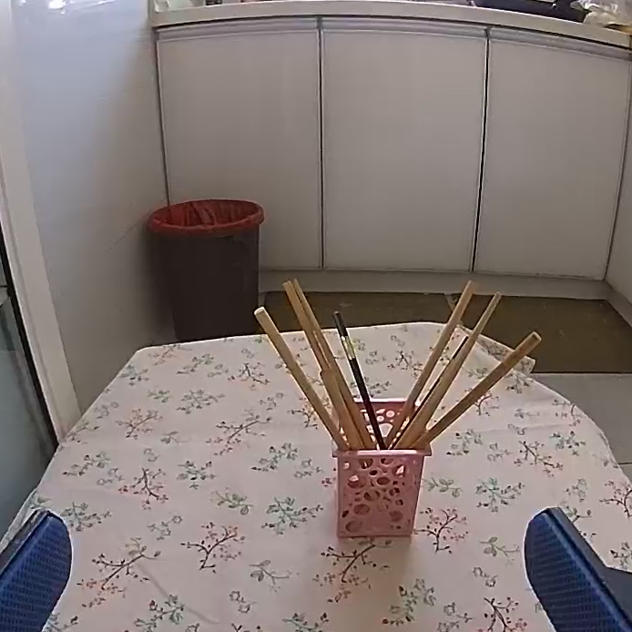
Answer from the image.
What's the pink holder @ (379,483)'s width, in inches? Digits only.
2.7

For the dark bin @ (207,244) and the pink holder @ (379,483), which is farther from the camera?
dark bin

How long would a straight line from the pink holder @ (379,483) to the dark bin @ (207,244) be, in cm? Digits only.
83.5

